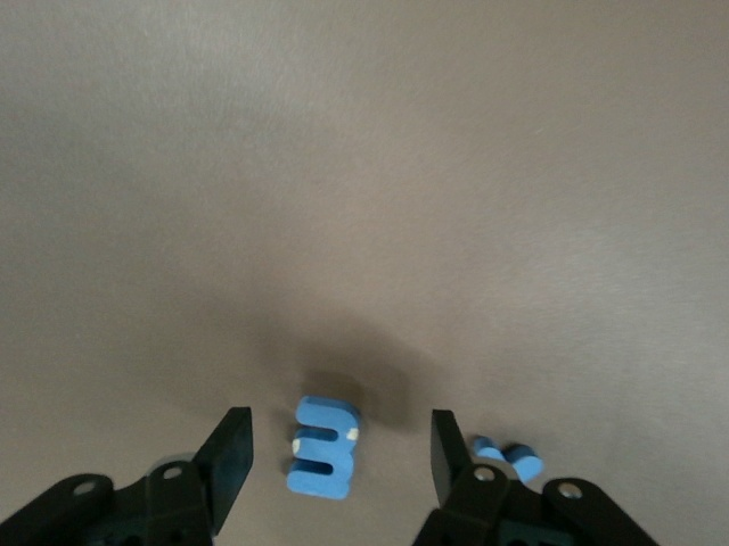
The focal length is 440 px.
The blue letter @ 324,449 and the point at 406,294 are 6.5 cm apart.
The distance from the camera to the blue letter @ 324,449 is 16.3 cm.
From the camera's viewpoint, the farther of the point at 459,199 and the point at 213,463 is the point at 459,199.
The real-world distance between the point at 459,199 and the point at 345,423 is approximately 9.2 cm.
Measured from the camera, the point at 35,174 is 16.3 cm away.
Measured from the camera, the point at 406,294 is 16.4 cm away.
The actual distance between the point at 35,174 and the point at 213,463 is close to 12.8 cm.
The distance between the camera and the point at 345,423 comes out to 16.2 cm.
